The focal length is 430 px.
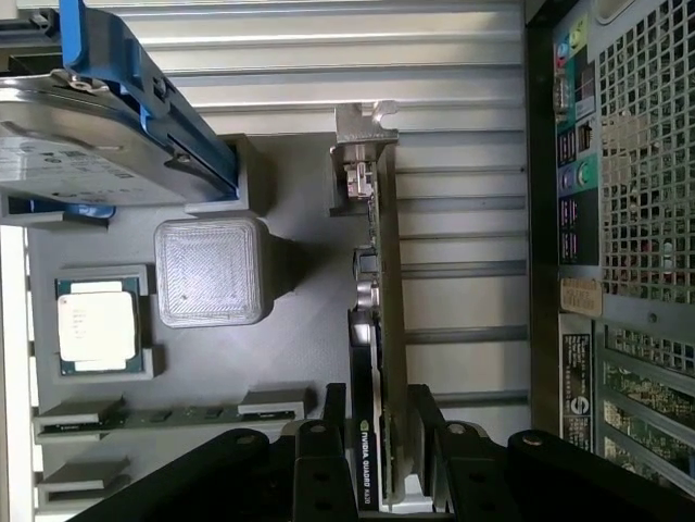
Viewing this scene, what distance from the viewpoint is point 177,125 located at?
0.459 ft

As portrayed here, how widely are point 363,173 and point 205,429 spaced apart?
6.44 inches

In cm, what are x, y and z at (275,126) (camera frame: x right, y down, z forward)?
(-4.3, -8.2, 25.4)

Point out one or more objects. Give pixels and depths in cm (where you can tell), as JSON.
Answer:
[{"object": "gray tray", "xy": [293, 348], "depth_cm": 25.0}, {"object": "gpu", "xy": [387, 273]}, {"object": "processor", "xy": [97, 327], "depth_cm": 23.4}]

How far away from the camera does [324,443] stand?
104 mm

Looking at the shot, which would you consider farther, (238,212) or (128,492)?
(238,212)

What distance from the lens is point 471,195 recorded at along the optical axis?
25.5cm

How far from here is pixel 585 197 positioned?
0.209 m

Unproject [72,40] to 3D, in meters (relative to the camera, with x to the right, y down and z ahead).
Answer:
(-0.058, -0.047, 0.090)

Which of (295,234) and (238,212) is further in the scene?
(295,234)

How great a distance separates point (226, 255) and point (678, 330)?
15.8 cm

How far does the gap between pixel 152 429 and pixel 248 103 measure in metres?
0.192

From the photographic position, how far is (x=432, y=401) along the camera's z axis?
141 mm

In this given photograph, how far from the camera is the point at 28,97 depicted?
103mm

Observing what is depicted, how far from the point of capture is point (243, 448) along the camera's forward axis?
0.325ft

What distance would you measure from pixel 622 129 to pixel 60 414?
311 millimetres

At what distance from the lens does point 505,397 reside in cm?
25.7

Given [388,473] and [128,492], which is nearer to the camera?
[128,492]
